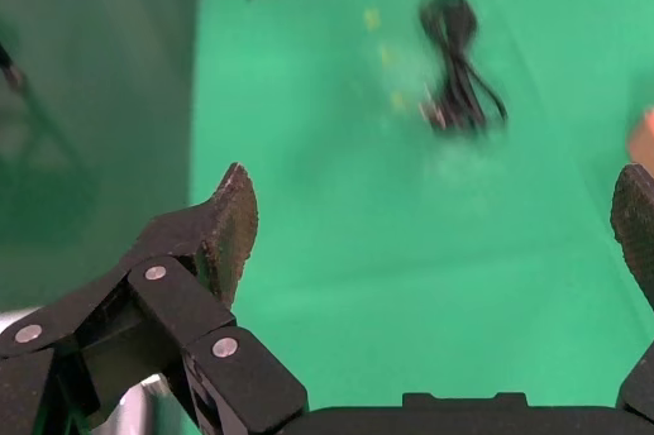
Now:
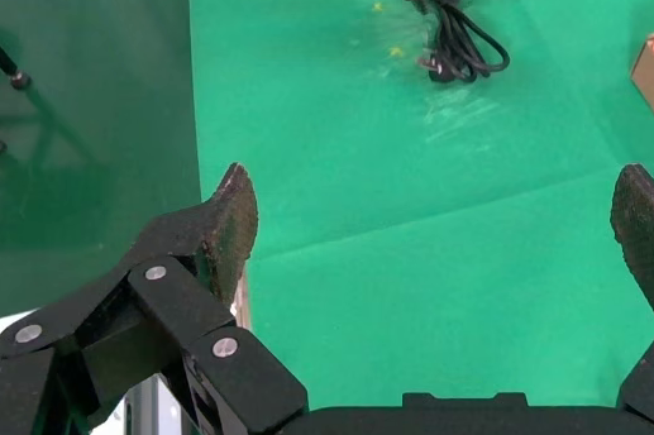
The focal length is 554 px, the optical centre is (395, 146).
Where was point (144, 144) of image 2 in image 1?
[133, 154]
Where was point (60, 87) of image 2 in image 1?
[54, 89]
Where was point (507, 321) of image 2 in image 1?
[485, 388]
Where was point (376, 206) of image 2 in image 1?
[363, 255]
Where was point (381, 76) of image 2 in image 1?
[380, 122]
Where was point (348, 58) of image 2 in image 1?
[349, 101]
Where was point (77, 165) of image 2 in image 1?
[62, 168]
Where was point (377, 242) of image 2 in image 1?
[361, 292]
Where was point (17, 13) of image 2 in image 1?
[20, 10]
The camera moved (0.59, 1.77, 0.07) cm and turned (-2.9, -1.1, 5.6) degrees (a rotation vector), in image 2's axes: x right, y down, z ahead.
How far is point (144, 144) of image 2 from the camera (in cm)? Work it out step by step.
Same point in image 1: (133, 154)
Lens distortion: small
Corrected for the turn = (133, 154) rotated by (2.9, 1.1, -5.6) degrees = (147, 151)
Parallax in y = 151 − 144 = 7 px, too small to triangulate
Depth ≈ 133.0 cm
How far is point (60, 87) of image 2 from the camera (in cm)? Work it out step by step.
Same point in image 1: (54, 89)
Lens distortion: small
Corrected for the turn = (54, 89) rotated by (2.9, 1.1, -5.6) degrees = (62, 94)
Parallax in y = 94 − 87 = 7 px, too small to triangulate
Depth ≈ 141.9 cm
